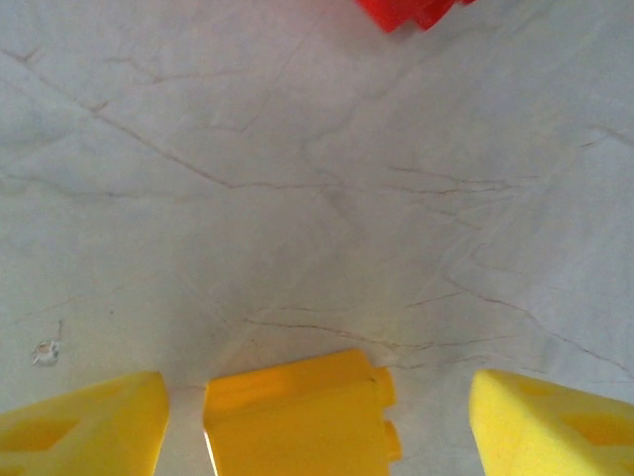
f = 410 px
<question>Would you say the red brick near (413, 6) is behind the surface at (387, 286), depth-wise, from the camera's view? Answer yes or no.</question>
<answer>no</answer>
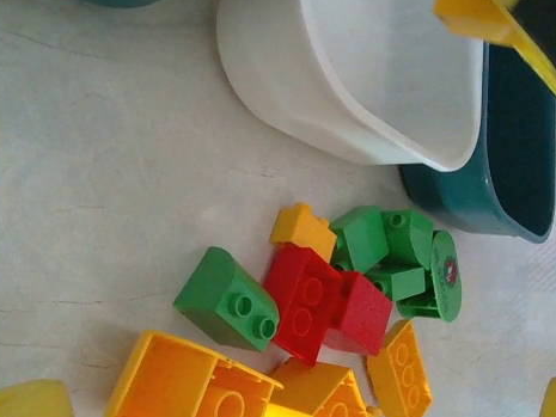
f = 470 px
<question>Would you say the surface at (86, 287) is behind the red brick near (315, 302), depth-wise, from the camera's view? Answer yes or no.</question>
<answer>no</answer>
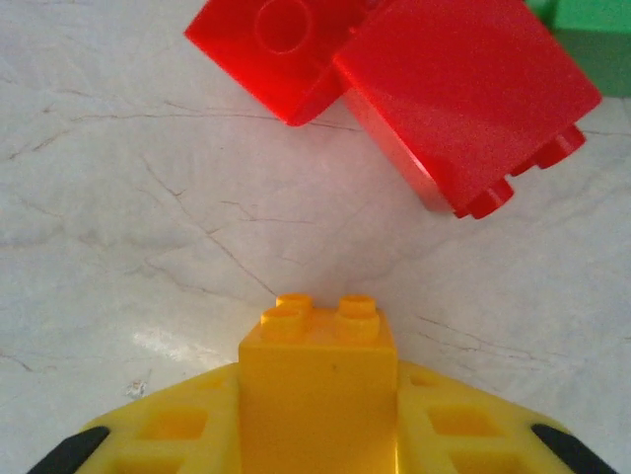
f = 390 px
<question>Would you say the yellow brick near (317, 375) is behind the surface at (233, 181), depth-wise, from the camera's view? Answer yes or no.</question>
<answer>no</answer>
